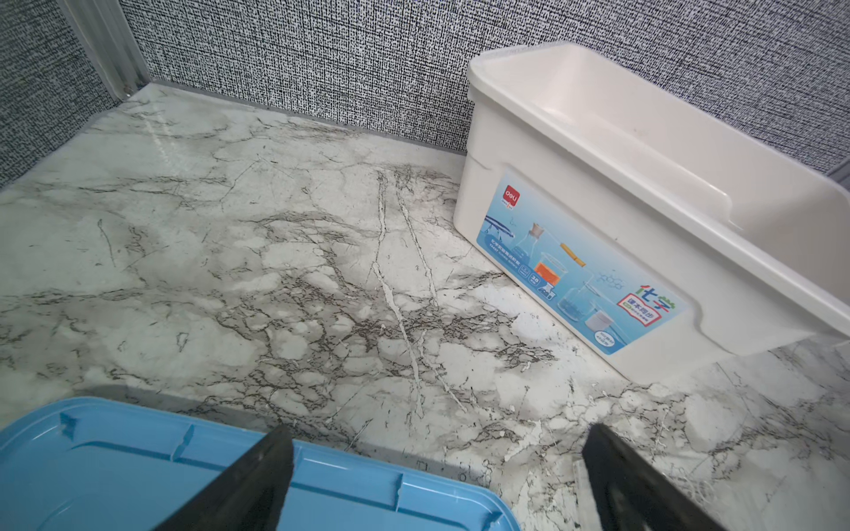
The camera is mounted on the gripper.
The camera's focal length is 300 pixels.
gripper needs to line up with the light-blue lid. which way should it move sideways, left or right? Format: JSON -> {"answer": "left"}
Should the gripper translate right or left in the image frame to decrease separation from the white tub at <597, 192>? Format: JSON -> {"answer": "right"}
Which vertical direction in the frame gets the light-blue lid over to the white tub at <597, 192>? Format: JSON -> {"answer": "up"}
